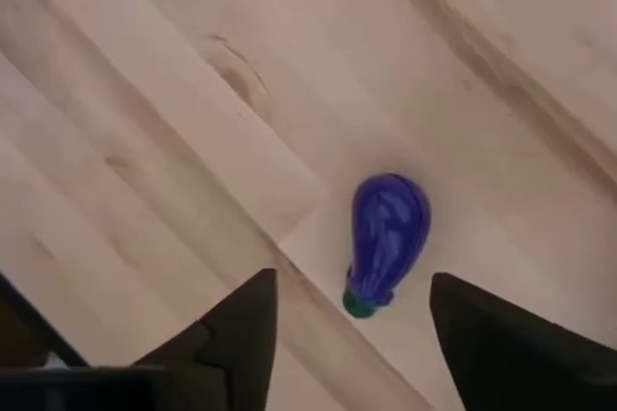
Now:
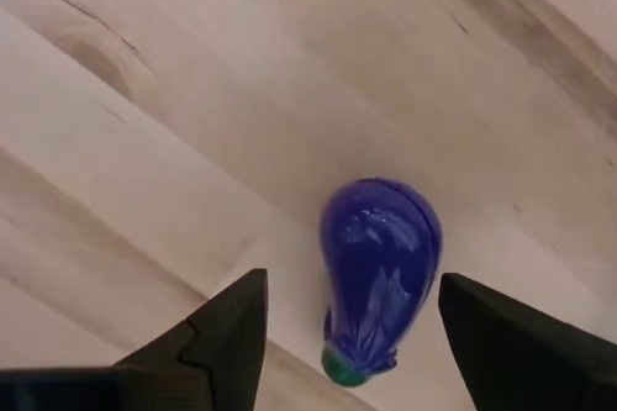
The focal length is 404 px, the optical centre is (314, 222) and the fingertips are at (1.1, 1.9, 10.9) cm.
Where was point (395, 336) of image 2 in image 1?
[390, 280]
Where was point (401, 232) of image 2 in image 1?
[402, 215]
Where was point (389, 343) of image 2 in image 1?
[386, 284]
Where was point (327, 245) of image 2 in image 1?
[354, 218]
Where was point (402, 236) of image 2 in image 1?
[403, 217]
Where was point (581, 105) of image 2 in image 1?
[548, 145]
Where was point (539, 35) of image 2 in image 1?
[517, 92]
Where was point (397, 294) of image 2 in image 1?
[391, 254]
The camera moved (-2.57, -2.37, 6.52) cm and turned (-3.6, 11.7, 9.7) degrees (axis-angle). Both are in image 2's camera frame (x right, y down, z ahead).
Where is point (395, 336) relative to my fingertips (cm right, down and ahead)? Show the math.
Match in image 1: (390, 280)
Lens distortion: small
With the camera's turn undone = (390, 280) rotated by (3.6, -11.7, -9.7) degrees = (313, 247)
Shift in y = 247 - 336 = -89 px
Pixels from centre = 247 - 222 = 25 px
Depth = (focal length * move down - pixels from centre * move ahead) / shift = (404 * (-2.37) - 25 * 6.52) / (-89) = (-957.48 - 163) / (-89) = -1120.48 / (-89) = 12.6 cm
Right of the camera = (x - centre x) * depth / focal length = (395 - 314) * 12.6 / 404 = 2.5 cm
Down from the camera = (y - centre y) * depth / focal length = (336 - 222) * 12.6 / 404 = 3.6 cm
From the fingertips = (right, down, depth) - fingertips = (2.5, 3.6, 12.6) - (1.1, 1.9, 10.9) = (1.4, 1.7, 1.7) cm
Would the fingertips close on that exact spot? no
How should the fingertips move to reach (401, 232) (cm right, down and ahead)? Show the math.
Match in image 1: (402, 215)
Lens distortion: small
With the camera's turn undone = (402, 215) rotated by (3.6, -11.7, -9.7) degrees = (314, 182)
Shift in x = 314 - 401 = -87 px
Pixels from centre = 314 - 314 = 0 px
Depth = (focal length * move right - pixels from centre * move ahead) / shift = (404 * (-2.57) - 0 * 6.52) / (-87) = (-1038.28 - 0) / (-87) = -1038.28 / (-87) = 11.9 cm
Right of the camera = (x - centre x) * depth / focal length = (401 - 314) * 11.9 / 404 = 2.6 cm
Down from the camera = (y - centre y) * depth / focal length = (232 - 222) * 11.9 / 404 = 0.3 cm
From the fingertips = (right, down, depth) - fingertips = (2.6, 0.3, 11.9) - (1.1, 1.9, 10.9) = (1.5, -1.6, 1.0) cm
Would the fingertips close on that exact spot? no
